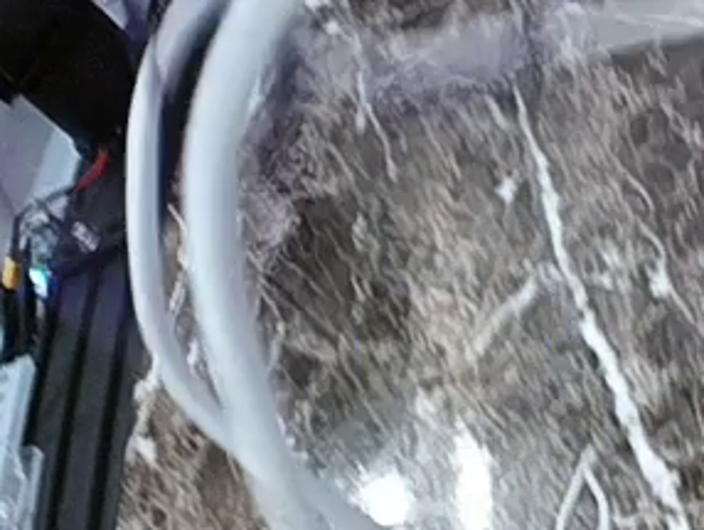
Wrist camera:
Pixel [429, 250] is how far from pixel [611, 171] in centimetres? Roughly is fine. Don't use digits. Seven centimetres
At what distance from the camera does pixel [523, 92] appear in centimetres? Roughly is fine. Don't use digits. Thirty-one centimetres
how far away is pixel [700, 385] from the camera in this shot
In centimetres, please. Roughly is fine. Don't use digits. Twenty-one centimetres
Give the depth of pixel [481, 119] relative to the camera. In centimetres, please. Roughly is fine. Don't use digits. Thirty-one centimetres
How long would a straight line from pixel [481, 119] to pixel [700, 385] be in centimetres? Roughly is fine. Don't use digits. Fourteen centimetres
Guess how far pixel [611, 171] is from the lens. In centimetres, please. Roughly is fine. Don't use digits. Twenty-seven centimetres
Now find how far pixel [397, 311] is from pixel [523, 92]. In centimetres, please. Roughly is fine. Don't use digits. Ten centimetres
